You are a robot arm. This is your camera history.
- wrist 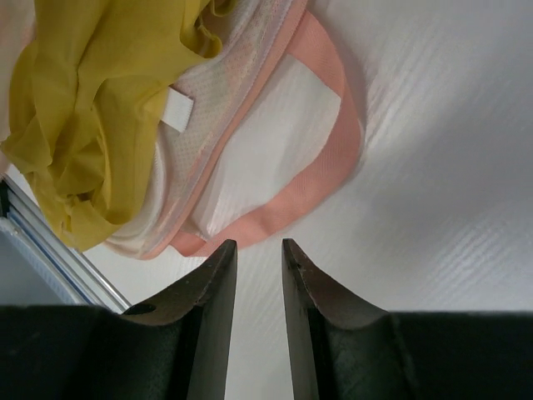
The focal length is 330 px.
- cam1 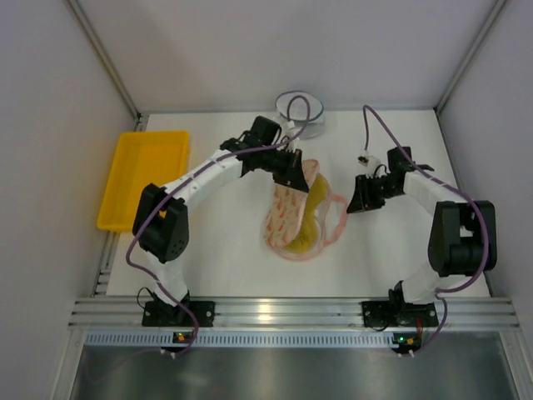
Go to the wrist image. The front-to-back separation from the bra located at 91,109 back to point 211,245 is 5 cm.
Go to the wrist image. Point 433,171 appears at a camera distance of 14 cm.
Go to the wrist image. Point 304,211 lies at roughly 18 cm from the camera.
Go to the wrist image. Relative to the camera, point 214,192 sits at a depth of 21 cm.
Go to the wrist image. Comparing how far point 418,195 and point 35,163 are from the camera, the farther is point 35,163.
